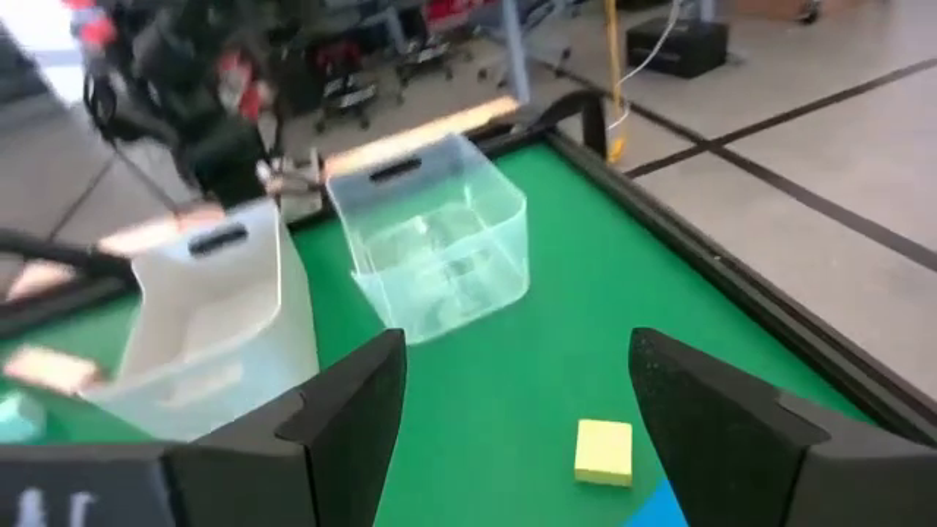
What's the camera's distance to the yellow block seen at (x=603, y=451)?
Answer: 25.6 centimeters
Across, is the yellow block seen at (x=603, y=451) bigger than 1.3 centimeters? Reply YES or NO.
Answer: YES
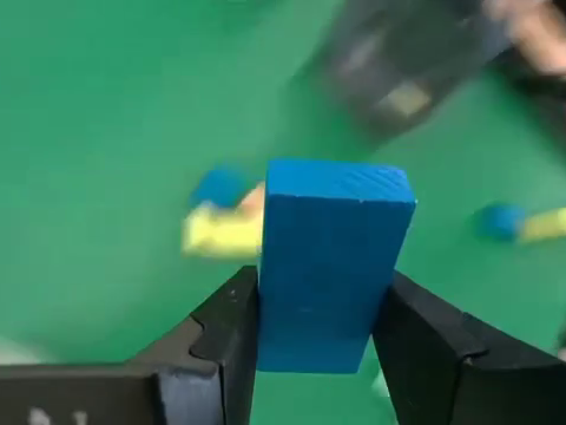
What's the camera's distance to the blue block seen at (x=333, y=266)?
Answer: 8.5 centimeters
